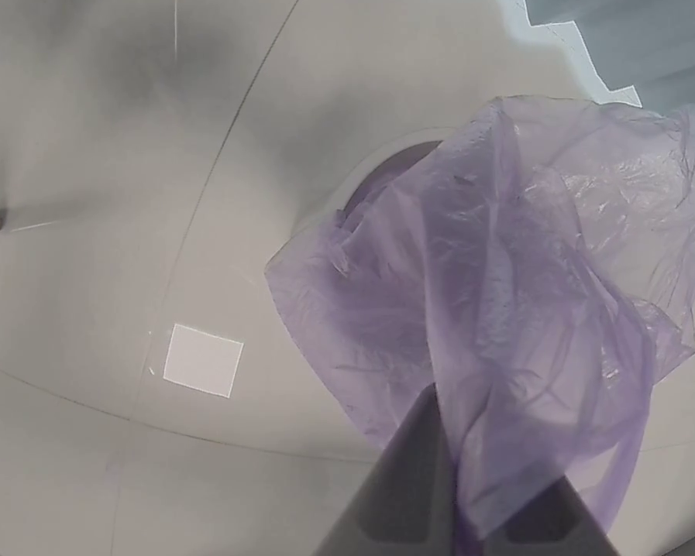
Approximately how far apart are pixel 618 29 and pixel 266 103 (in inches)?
24.04

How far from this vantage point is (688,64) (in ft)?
1.447

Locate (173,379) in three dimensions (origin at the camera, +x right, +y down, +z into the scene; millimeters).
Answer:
(-200, 119, 470)

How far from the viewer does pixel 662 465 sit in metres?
0.830

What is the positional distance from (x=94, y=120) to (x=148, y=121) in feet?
0.205

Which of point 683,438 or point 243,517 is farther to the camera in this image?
point 683,438

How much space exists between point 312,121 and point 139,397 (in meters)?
0.381

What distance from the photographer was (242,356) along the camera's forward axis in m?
0.491

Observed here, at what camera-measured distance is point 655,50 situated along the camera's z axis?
1.555 ft

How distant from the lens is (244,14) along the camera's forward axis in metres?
0.436

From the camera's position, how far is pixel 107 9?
389mm

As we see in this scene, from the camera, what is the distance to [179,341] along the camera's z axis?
46.8 cm

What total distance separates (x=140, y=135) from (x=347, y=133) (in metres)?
0.248

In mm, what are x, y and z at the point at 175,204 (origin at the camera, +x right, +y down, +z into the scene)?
(-195, -74, 450)

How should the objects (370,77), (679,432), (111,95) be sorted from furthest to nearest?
1. (679,432)
2. (370,77)
3. (111,95)

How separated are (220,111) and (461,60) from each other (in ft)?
1.183

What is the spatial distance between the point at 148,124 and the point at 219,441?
1.213 feet

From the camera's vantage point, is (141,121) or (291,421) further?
(291,421)

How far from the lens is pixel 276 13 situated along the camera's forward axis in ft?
1.467

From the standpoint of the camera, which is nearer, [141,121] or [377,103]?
[141,121]

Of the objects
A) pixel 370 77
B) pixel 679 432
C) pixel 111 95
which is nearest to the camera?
pixel 111 95

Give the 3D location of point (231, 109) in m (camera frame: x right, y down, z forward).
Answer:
(-0.144, -0.189, 0.452)

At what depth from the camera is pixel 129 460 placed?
461 millimetres
